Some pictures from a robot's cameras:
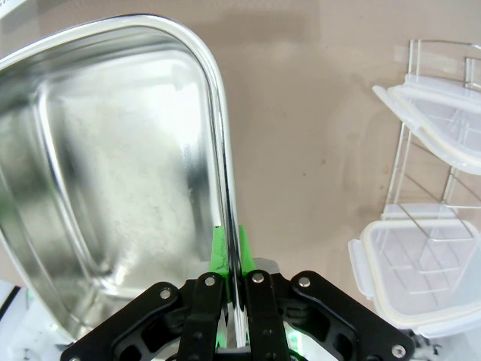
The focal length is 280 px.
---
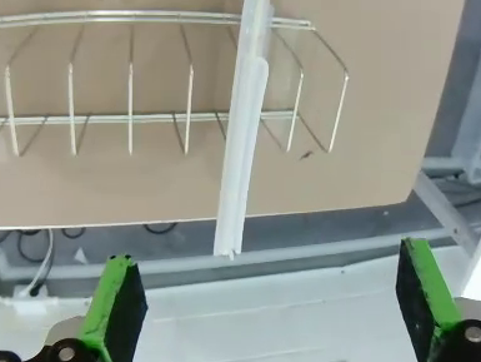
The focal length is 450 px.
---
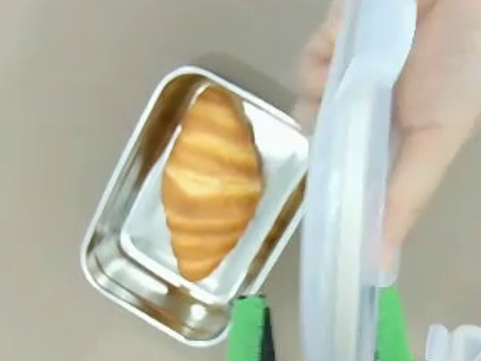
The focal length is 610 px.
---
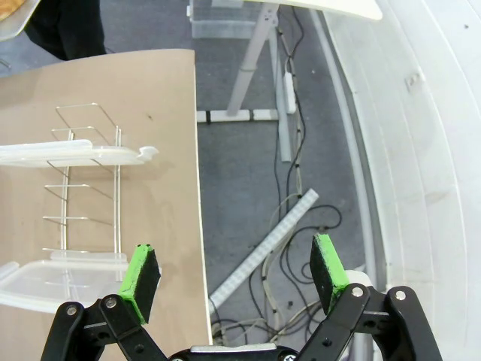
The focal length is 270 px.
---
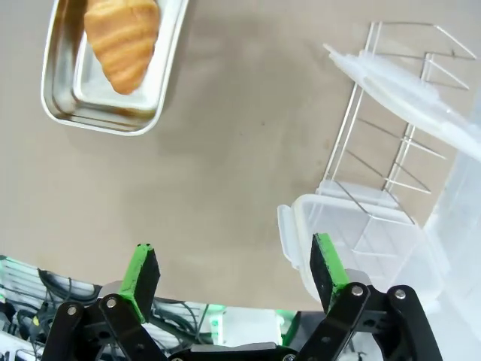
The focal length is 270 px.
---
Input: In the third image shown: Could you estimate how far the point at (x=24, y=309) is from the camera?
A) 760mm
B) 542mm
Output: B) 542mm
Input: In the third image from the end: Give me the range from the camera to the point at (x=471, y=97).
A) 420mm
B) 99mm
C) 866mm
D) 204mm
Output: D) 204mm
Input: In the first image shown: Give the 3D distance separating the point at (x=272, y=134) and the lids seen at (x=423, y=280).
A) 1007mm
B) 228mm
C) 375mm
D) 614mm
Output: B) 228mm
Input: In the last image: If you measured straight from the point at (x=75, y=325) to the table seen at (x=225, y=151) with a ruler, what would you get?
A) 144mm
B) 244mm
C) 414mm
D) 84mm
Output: B) 244mm
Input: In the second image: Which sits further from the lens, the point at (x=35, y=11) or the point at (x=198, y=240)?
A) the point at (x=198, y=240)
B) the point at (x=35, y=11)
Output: A) the point at (x=198, y=240)
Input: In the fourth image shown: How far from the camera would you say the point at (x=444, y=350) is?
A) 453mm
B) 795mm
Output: B) 795mm
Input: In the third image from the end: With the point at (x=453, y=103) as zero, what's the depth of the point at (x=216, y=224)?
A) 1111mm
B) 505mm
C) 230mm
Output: C) 230mm
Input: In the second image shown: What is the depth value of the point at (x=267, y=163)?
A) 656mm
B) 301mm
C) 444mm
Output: C) 444mm
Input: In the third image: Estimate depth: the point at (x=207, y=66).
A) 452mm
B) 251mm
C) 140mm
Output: A) 452mm
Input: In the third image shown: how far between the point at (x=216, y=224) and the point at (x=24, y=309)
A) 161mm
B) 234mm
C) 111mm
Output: B) 234mm
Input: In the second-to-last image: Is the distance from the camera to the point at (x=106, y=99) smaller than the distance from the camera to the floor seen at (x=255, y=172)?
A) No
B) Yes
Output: B) Yes
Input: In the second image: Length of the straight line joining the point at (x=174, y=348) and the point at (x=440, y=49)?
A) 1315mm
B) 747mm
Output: A) 1315mm
